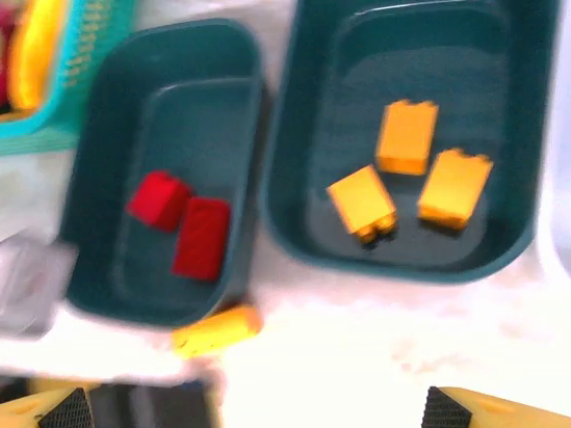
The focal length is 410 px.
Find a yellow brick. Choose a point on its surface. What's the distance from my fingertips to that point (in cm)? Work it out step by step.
Where the fingertips would meet: at (258, 408), depth: about 9.3 cm
Yellow brick: at (407, 125), depth: about 27.9 cm
Ahead = object depth - fingertip depth = 27.9 - 9.3 = 18.6 cm
Right of the fingertips: about 10.3 cm
Down from the fingertips: about -12.4 cm
Distance = sqrt(ahead^2 + right^2 + down^2) = sqrt(18.6^2 + 10.3^2 + (-12.4)^2) = 24.6 cm
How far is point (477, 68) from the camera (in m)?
0.30
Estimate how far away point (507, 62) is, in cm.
28.8
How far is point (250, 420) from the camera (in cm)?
31.4
